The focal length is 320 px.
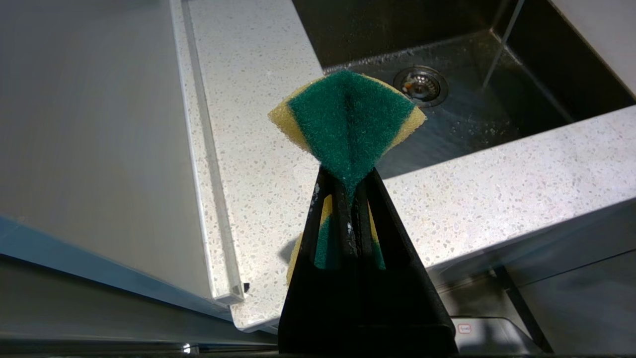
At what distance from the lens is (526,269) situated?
87.9 cm

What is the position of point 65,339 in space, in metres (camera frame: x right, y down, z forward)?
(-0.113, 0.071, 0.144)

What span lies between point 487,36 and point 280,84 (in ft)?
2.010

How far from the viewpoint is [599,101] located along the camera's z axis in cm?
58.9

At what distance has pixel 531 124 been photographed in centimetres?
64.9

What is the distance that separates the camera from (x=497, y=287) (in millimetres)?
1043

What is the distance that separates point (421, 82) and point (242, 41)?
0.416 m

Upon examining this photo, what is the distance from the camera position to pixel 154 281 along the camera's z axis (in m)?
0.188

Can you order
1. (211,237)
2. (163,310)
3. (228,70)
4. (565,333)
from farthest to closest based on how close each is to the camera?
1. (565,333)
2. (228,70)
3. (211,237)
4. (163,310)

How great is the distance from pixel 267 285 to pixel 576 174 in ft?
1.153

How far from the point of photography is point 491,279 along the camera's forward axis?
1.058 m

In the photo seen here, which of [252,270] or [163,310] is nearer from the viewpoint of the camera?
[163,310]

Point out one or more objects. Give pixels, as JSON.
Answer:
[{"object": "green-and-yellow sponge", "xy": [348, 119]}]

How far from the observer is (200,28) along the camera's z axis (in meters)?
0.476

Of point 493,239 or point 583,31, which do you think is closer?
point 493,239

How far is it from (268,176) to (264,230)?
63mm

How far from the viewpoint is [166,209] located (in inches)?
9.04

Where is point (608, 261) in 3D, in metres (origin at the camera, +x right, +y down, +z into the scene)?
(0.591, 0.163, 0.649)
